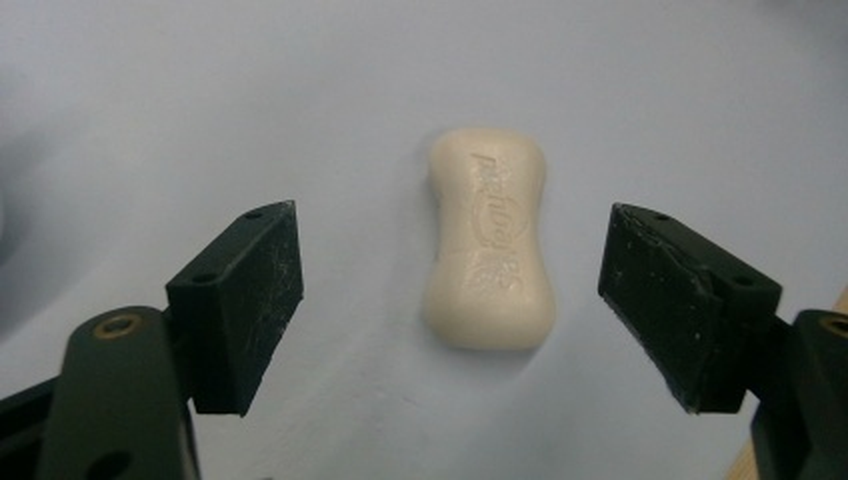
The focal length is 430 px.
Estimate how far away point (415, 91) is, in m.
0.223
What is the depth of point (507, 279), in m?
0.161
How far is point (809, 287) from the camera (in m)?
0.205
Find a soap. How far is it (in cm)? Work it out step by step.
Pixel: (489, 239)
Endpoints: (489, 129), (489, 349)
Size in pixels = 349 − 129 = 220 px
Physical size ≈ 9.1 cm
Depth = focal length × physical size / size in pixels = 430 × 9.1 / 220 = 17.8 cm
